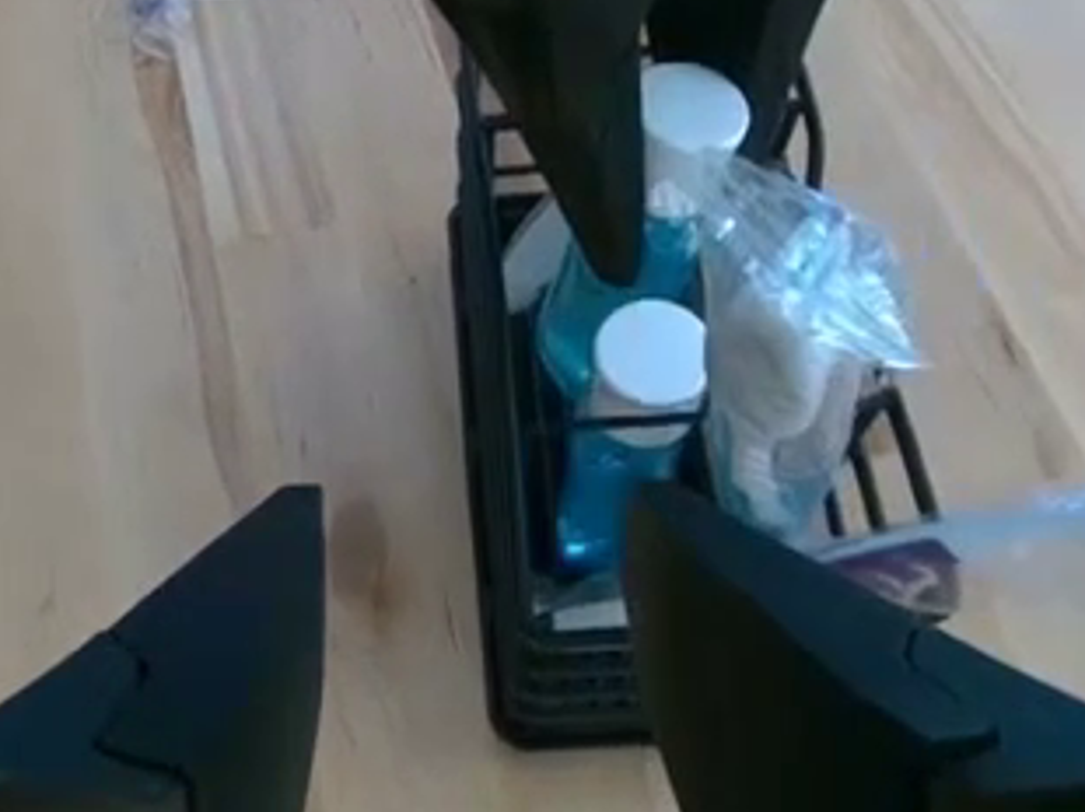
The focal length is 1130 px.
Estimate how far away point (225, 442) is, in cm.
31.9
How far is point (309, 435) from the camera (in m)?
0.318
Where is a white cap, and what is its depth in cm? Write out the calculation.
Position in the image: (691, 99)
Endpoints: (645, 141), (743, 135)
Apparent size = √((743 - 645)² + (141 - 135)²) = 98 px
Actual size ≈ 1.8 cm
Distance from the camera = focal length · actual size / apparent size = 1130 · 1.8 / 98 = 20.8 cm
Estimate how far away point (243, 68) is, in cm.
38.6
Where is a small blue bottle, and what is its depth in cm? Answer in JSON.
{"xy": [645, 369], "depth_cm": 21.1}
